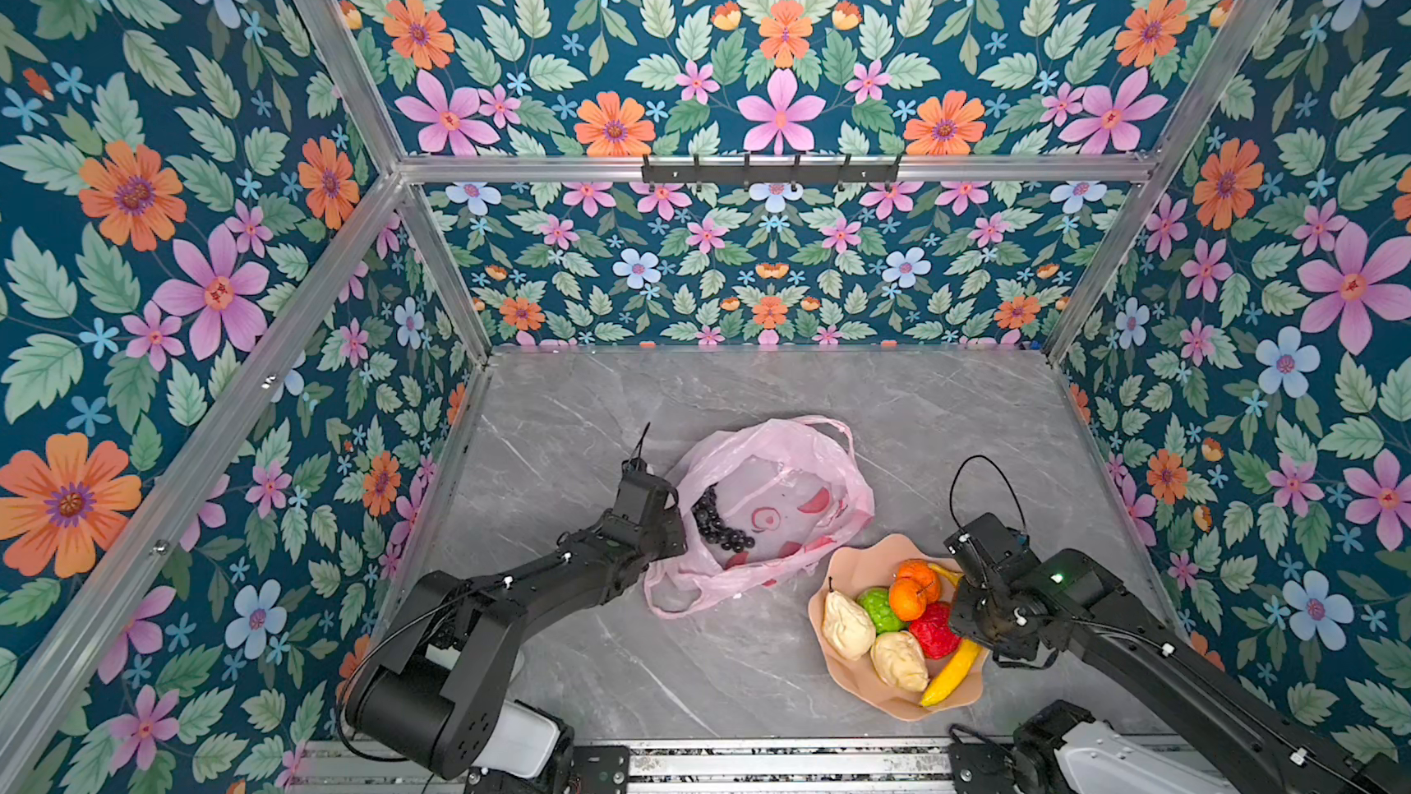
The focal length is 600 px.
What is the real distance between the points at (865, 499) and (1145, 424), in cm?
51.4
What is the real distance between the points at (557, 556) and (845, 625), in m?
0.40
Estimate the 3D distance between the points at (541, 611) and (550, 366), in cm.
75.0
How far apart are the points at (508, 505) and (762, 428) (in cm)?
45.1
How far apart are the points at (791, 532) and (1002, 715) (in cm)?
37.9
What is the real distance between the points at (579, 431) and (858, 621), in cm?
59.5
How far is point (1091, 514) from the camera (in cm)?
99.8
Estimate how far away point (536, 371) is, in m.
1.20
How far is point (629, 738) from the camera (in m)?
0.79
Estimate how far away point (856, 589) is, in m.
0.89
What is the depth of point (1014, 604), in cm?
57.3
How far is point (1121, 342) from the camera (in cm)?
108.2
